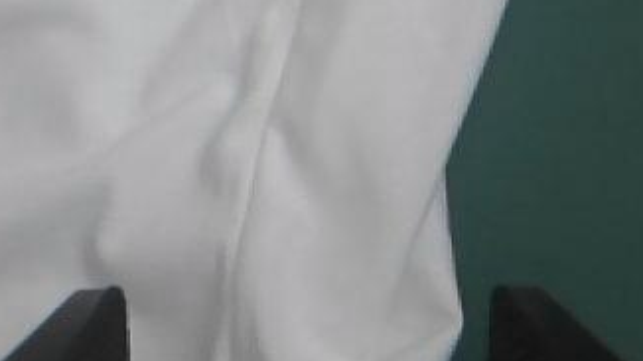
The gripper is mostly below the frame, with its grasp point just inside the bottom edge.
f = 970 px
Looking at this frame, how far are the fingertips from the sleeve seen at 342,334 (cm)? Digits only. 14.2
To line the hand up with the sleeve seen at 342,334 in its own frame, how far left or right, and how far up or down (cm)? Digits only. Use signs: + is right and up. 1.2, -7.7
